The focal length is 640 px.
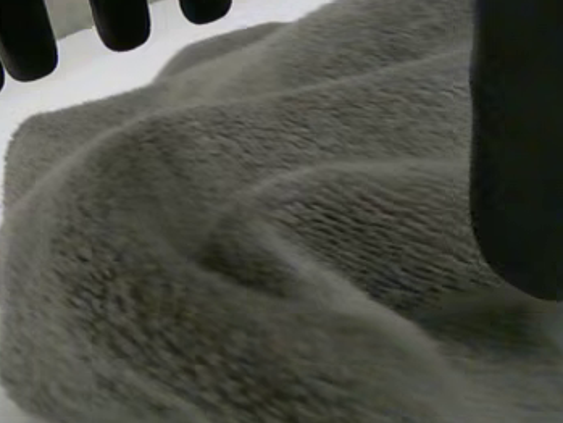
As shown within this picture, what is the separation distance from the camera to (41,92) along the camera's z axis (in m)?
0.569

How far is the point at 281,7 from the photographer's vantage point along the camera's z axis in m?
0.626

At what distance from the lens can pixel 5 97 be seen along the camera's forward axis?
581 millimetres

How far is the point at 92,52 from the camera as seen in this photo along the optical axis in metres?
0.654

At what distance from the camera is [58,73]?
0.615 metres

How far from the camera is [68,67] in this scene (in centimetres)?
62.6
